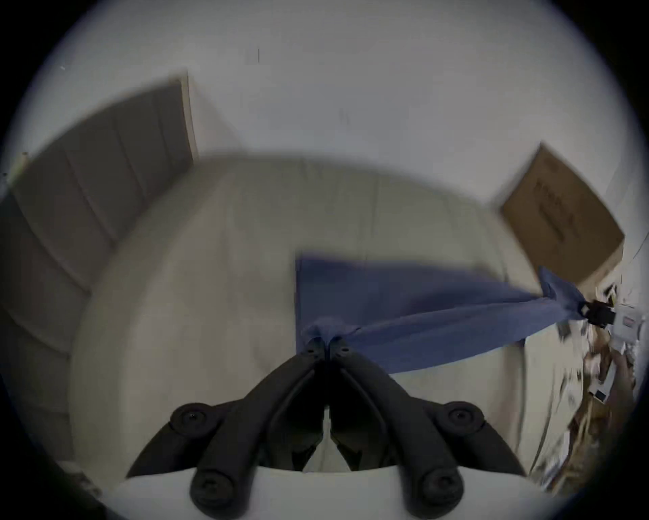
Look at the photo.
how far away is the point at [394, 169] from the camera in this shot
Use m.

0.60 metres.

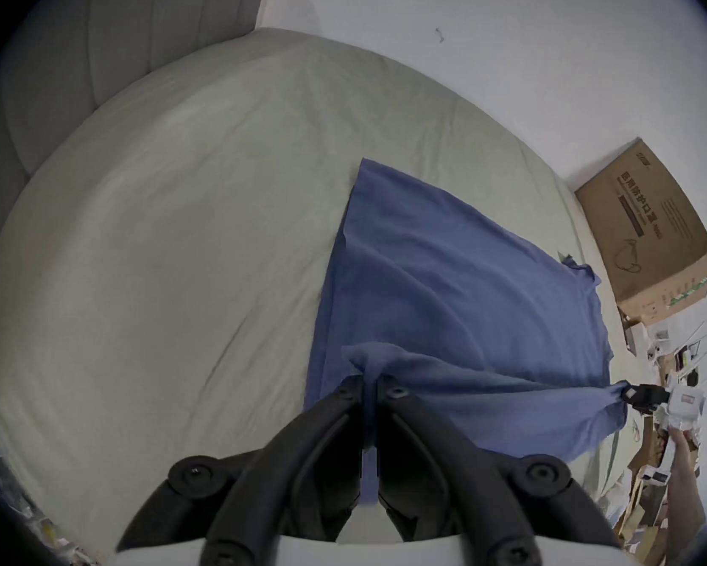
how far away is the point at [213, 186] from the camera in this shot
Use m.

0.19 metres.

